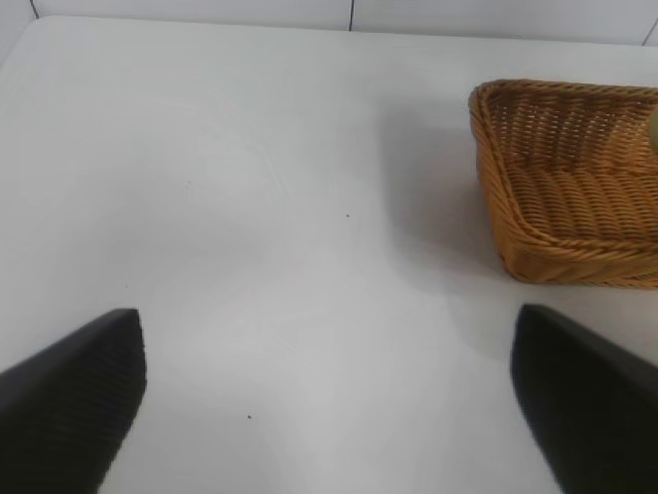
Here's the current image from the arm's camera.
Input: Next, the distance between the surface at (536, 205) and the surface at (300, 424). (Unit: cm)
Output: ~29.4 centimetres
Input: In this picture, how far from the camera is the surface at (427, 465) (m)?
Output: ~0.350 metres
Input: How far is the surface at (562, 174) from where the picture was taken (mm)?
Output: ~528 millimetres
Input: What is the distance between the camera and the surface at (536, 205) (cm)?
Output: ~49.5 centimetres
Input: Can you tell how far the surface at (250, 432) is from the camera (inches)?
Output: ~13.9 inches
